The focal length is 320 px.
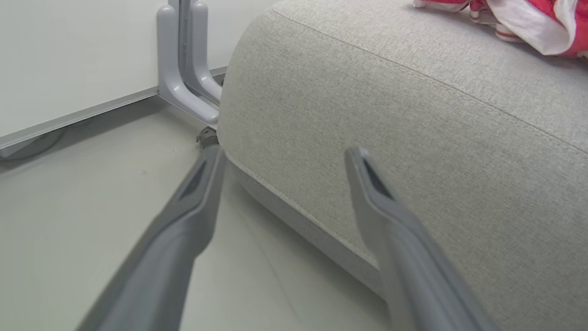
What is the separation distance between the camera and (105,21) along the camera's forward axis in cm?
49.4

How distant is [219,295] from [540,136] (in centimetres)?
41.4

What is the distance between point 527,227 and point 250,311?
34.1 centimetres

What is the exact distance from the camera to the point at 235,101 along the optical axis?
0.427 metres

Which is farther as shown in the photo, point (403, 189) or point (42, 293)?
point (42, 293)

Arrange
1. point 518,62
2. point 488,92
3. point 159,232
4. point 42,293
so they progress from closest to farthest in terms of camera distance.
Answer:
point 159,232, point 488,92, point 518,62, point 42,293

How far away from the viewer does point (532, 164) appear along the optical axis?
0.256 m

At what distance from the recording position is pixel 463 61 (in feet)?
0.971

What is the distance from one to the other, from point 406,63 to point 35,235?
53.9 centimetres

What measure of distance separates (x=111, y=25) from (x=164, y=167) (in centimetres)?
26.2

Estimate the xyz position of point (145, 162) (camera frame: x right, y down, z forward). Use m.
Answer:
(-0.279, -0.006, 0.604)

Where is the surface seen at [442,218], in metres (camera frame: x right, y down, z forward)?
(0.142, 0.050, 0.309)

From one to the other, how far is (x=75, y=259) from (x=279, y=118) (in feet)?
1.129

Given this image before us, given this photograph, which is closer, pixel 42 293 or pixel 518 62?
pixel 518 62

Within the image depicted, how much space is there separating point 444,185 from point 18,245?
0.546 meters

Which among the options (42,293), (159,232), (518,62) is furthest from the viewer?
(42,293)

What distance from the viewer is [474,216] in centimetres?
29.0

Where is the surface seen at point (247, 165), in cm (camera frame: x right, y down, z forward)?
(-6.5, 0.0, 45.9)

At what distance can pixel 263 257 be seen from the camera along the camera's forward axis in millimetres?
509

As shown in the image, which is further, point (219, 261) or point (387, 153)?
point (219, 261)

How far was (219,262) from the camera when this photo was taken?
0.490 m

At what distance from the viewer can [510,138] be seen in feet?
0.858

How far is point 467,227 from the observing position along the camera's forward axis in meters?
0.297
